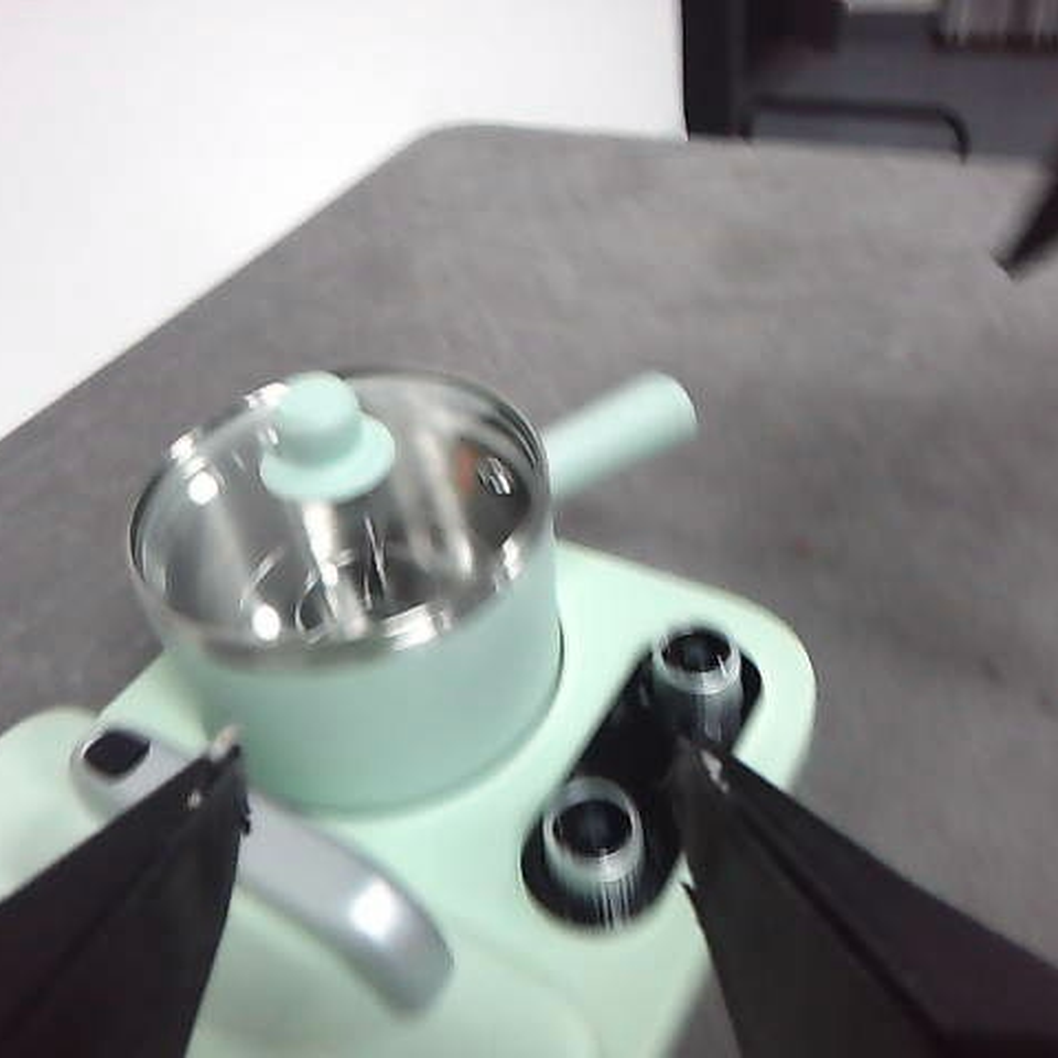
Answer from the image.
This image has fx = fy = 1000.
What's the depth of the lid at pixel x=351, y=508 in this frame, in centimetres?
around 36.8 cm
